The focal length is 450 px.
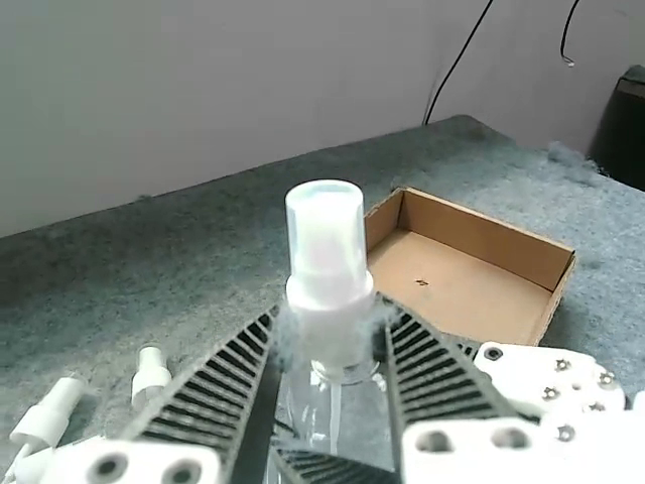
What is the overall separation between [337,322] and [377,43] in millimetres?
515

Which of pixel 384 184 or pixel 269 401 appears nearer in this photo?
pixel 269 401

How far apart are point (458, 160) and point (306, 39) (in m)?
0.225

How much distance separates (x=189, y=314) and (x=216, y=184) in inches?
7.19

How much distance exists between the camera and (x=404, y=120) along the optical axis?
661 millimetres

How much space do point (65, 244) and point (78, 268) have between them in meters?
0.036

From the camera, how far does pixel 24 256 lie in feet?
1.180

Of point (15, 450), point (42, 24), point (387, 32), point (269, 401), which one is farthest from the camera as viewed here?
point (387, 32)

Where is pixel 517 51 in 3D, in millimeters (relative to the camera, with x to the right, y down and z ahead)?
(322, -315, 757)

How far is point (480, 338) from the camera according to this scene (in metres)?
0.323

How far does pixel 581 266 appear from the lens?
1.307 ft

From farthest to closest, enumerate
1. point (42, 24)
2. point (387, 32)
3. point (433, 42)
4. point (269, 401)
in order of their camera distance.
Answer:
point (433, 42)
point (387, 32)
point (42, 24)
point (269, 401)

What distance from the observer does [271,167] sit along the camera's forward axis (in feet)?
1.655

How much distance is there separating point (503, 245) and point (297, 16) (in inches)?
12.07

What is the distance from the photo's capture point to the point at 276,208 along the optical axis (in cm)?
44.3

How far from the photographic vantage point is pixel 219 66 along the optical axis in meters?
0.444

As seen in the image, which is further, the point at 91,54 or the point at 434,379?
the point at 91,54

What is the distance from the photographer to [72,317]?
315 mm

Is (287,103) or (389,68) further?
(389,68)

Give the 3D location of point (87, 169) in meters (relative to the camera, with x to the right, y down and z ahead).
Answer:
(-0.215, -0.065, 0.415)

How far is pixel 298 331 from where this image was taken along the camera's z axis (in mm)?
119

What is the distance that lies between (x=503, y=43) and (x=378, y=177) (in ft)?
1.296

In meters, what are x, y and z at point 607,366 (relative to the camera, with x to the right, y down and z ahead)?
(0.195, 0.086, 0.313)
